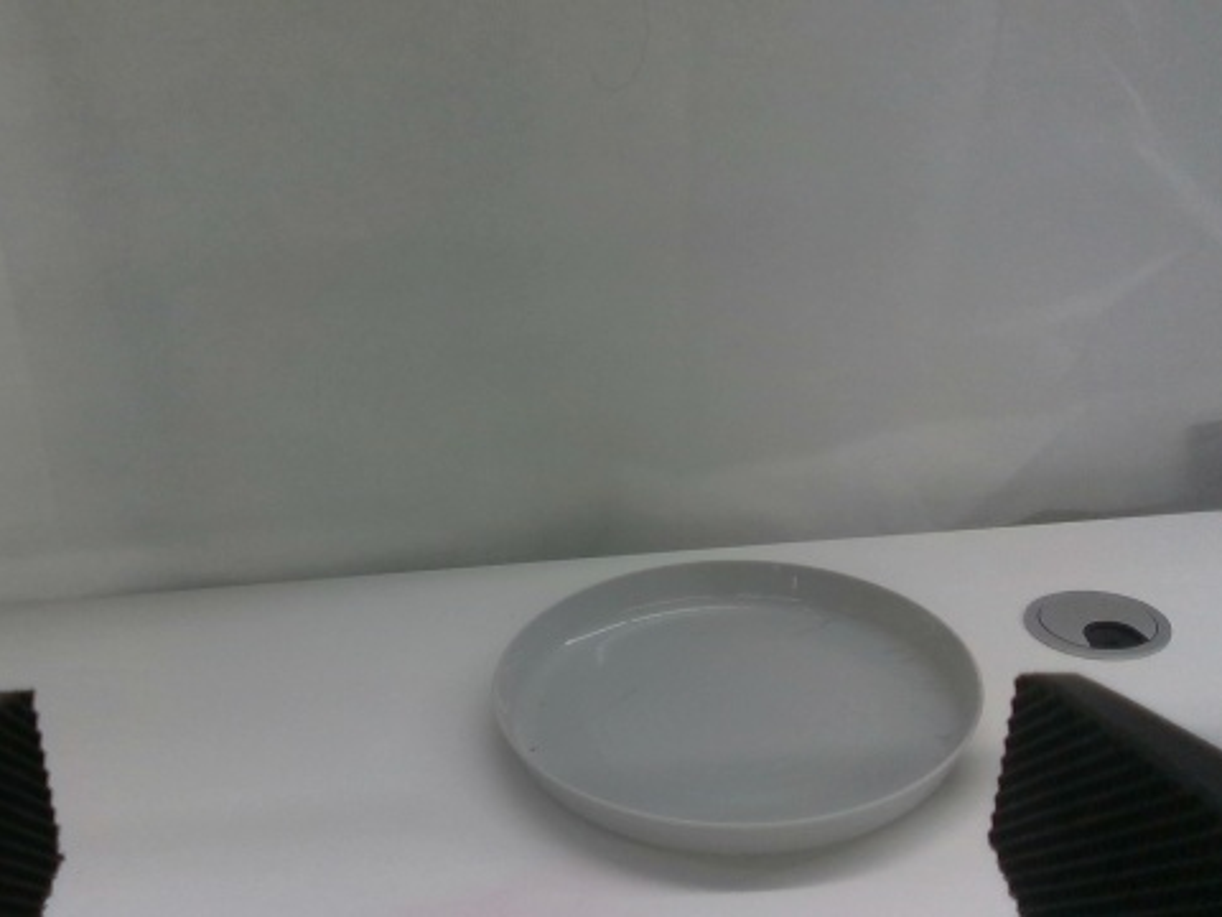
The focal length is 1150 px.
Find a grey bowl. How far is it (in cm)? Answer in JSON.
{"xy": [734, 701], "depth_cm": 46.4}
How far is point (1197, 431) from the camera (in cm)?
61.5
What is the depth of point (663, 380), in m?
0.593
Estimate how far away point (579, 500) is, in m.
0.618
